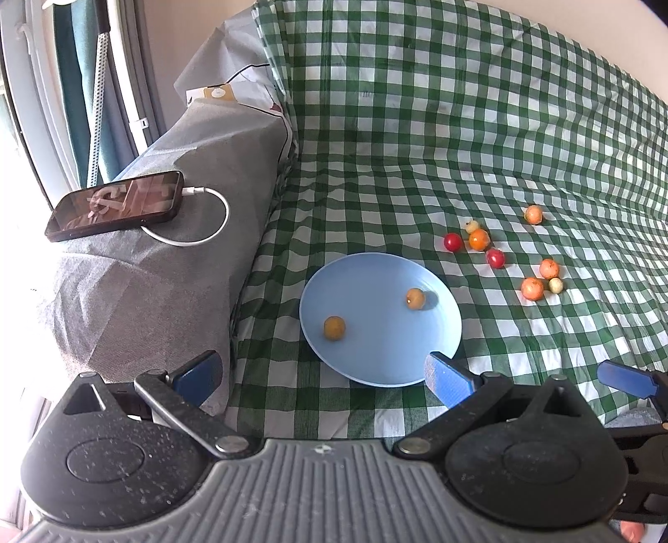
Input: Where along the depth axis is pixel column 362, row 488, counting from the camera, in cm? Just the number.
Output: 4.7
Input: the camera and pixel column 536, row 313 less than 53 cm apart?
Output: Yes
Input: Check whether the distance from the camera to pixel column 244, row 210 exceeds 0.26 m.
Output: Yes
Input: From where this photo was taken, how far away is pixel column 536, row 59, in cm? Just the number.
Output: 45.6
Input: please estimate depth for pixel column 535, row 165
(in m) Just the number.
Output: 0.600
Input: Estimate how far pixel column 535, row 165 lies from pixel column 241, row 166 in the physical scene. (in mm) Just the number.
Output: 678
